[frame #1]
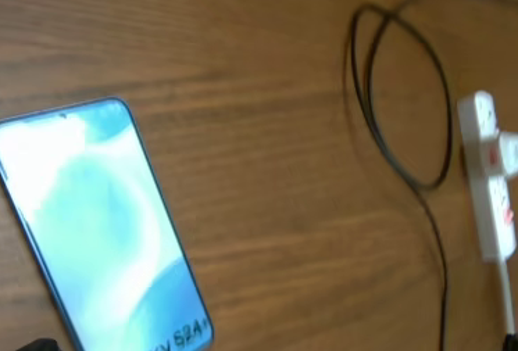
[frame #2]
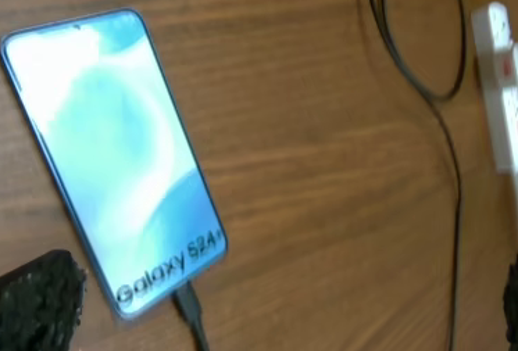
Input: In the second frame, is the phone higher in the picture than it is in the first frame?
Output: Yes.
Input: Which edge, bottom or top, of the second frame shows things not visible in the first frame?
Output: Bottom.
